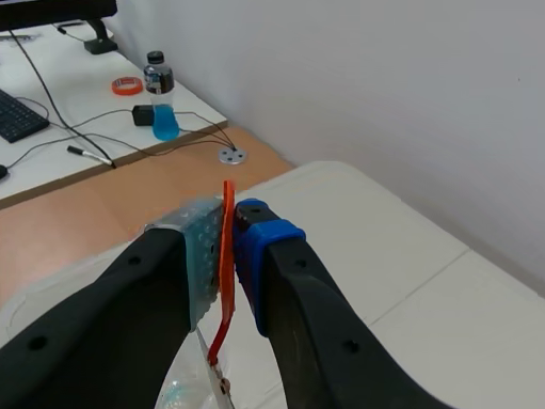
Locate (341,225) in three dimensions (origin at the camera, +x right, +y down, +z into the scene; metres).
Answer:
(0.097, 0.030, 0.589)

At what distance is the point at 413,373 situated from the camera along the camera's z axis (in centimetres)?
43.2

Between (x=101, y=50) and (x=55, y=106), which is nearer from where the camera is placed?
(x=55, y=106)

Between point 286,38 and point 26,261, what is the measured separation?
0.69 meters

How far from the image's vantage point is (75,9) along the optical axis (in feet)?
4.11

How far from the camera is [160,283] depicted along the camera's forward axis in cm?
9.0

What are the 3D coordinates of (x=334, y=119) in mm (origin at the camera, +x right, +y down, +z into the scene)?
(129, -178, 872)

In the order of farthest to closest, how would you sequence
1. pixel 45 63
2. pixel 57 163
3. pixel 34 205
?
1. pixel 45 63
2. pixel 57 163
3. pixel 34 205

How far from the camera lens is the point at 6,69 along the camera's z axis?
1375mm

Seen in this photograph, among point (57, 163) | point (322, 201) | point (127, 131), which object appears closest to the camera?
point (322, 201)

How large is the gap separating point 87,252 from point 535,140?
2.583ft

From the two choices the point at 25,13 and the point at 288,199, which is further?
the point at 25,13

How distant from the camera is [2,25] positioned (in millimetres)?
1174

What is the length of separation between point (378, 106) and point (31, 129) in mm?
896

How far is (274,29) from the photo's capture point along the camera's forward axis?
89.6cm

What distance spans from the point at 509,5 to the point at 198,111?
2.810 feet

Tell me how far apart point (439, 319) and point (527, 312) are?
0.11 meters

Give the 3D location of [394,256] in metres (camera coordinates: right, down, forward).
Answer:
(0.160, 0.069, 0.550)

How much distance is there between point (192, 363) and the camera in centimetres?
42.9

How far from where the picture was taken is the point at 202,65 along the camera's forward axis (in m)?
1.20

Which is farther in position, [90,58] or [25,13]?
[90,58]

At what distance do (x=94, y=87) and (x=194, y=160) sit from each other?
521 millimetres

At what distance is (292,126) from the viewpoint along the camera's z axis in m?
0.99
